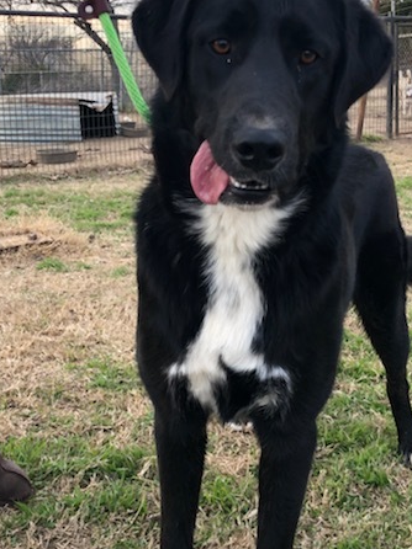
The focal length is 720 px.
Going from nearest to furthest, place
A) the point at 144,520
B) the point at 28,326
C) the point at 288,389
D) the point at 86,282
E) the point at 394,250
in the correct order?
1. the point at 288,389
2. the point at 144,520
3. the point at 394,250
4. the point at 28,326
5. the point at 86,282

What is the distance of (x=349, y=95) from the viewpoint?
1760 mm

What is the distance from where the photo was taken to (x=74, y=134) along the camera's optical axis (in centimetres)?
1012

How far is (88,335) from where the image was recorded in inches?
132

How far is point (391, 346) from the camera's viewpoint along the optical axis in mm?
2490

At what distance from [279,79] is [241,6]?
0.63ft

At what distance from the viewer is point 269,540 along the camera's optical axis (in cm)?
160

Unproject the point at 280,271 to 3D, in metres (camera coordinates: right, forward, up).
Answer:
(0.17, 1.66, 0.01)

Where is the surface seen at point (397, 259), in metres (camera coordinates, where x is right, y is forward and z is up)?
(0.66, 2.49, 0.05)

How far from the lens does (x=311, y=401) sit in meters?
1.64

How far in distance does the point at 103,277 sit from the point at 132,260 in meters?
0.42

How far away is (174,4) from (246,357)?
851 millimetres

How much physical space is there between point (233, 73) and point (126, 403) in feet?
4.99

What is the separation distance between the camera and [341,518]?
2.07 metres

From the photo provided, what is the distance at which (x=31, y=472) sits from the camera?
2.30 metres

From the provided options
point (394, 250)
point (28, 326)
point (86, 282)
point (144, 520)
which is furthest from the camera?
point (86, 282)

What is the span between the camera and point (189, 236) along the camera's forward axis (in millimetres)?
1683

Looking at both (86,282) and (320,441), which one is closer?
(320,441)

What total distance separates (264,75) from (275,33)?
0.42ft

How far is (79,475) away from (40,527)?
0.26m

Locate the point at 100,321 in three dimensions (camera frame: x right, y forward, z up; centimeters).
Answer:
(-51, 349, -23)

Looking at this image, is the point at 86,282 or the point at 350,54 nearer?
the point at 350,54

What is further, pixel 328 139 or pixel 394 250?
pixel 394 250
